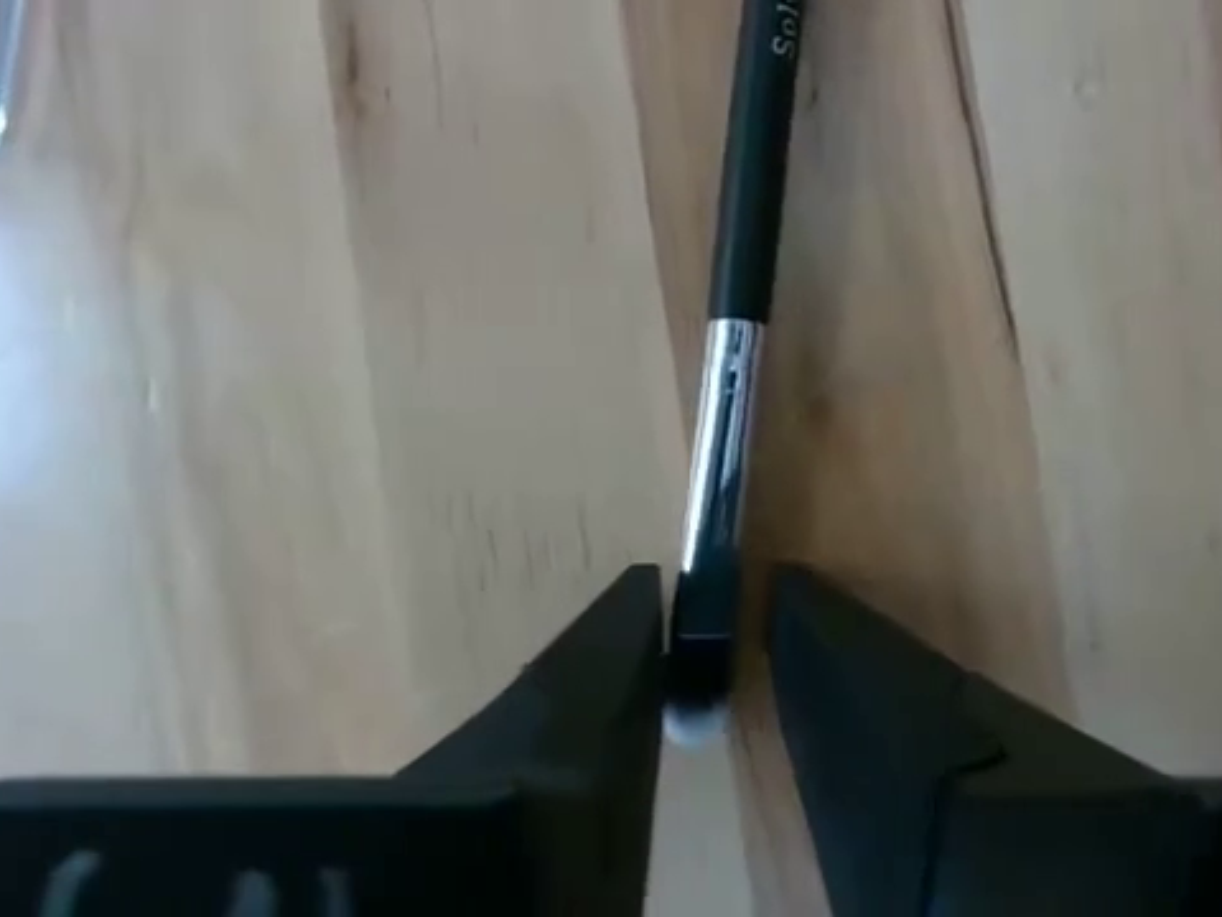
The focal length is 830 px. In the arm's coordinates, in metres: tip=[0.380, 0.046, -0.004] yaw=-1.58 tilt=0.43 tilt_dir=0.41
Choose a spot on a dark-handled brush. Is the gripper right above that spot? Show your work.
Dark-handled brush: at (724, 383)
Spot straight below the gripper: (731, 610)
Gap right in the picture ≈ 0.001 m
Gap up in the picture ≈ 0.028 m
Picture right, in the arm's axes = (cos(yaw), sin(yaw)) = (cos(-1.58), sin(-1.58)) = (-0.009, -1.000)
Picture up, in the arm's axes = (-sin(yaw), cos(yaw)) = (1.000, -0.009)
Move = gap right · picture right + gap up · picture up = 0.001 · (-0.009, -1.000) + 0.028 · (1.000, -0.009) = (0.028, -0.001) m
Target = tip + move = (0.380, 0.046) + (0.028, -0.001) = (0.408, 0.045) m
Distance to move = √(0.028² + (-0.001)²) = 0.028 m
Lined up (within 0.02 m)? 0.028 ≥ 0.02, so no
